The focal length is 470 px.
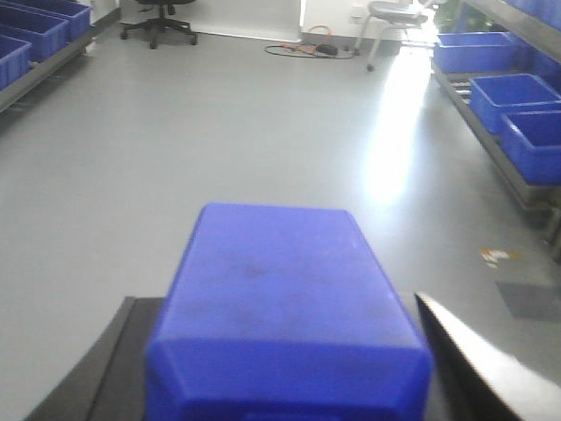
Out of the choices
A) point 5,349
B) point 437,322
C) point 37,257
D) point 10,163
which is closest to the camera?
point 437,322

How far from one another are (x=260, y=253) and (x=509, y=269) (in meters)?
1.839

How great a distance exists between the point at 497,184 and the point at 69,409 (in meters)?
2.424

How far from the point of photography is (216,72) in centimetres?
331.6

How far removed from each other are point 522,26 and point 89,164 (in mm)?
1986

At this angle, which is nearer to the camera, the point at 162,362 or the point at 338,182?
the point at 162,362

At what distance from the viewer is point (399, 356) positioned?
0.227 feet

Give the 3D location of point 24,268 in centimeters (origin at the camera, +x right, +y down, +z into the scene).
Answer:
(-84.4, 19.1, 154.8)

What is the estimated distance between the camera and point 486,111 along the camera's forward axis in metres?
2.216

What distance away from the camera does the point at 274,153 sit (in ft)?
7.724

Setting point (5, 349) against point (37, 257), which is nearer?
point (5, 349)

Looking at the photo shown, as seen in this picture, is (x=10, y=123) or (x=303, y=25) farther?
(x=303, y=25)

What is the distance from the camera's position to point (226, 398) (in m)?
0.064

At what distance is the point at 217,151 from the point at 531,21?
148.7 centimetres

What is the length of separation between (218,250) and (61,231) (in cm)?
181.0

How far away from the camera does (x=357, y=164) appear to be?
7.594ft

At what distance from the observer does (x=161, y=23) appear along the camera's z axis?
3.795 meters

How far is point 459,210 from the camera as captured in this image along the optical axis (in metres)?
2.038

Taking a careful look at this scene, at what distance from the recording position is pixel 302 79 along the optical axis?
10.888 ft

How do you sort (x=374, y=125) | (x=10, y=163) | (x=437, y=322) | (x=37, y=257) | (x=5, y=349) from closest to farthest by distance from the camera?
(x=437, y=322) < (x=5, y=349) < (x=37, y=257) < (x=10, y=163) < (x=374, y=125)

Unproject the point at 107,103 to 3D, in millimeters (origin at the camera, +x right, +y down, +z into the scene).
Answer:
(-1012, -626, 2708)

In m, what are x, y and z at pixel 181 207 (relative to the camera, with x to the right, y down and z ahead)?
(-0.404, -0.014, 1.899)

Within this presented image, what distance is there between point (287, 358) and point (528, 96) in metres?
2.653
